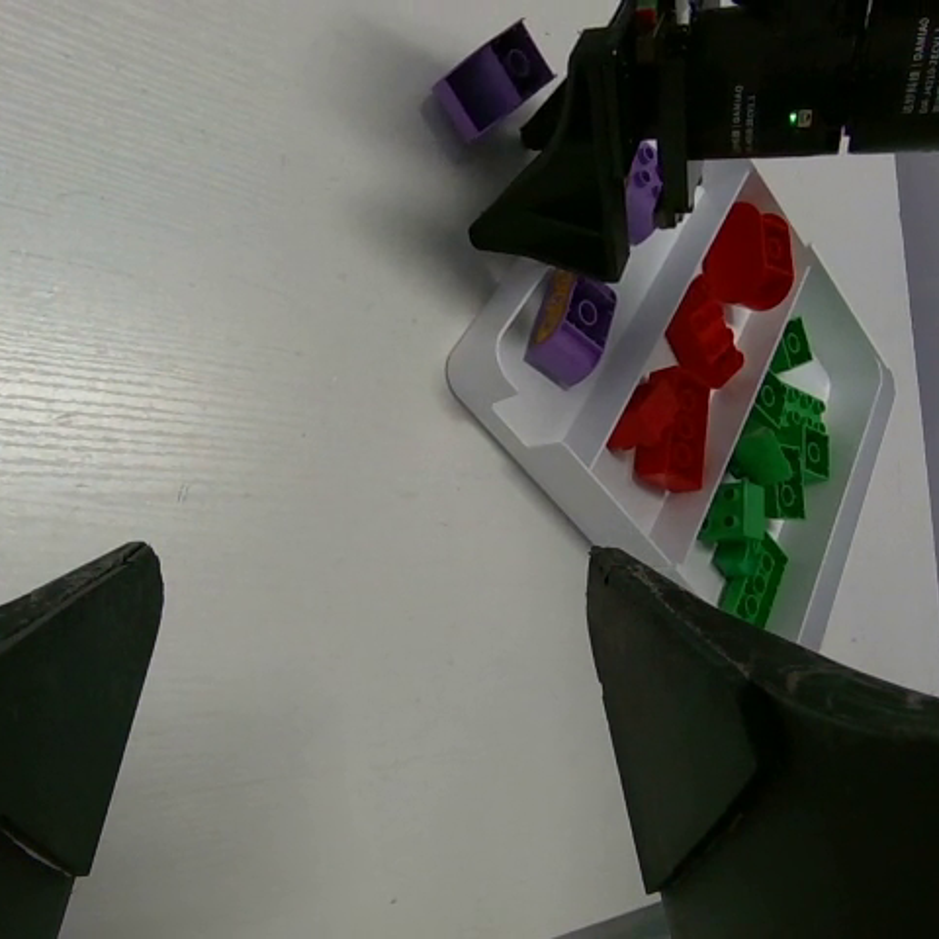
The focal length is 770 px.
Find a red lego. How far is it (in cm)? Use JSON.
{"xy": [701, 341], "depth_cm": 44.7}
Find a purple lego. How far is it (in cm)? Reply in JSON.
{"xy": [505, 73], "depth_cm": 35.4}
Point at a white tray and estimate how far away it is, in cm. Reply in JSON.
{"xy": [536, 439], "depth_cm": 39.1}
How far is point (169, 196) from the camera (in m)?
0.300
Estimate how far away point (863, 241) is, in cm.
63.4
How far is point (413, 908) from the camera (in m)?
0.325
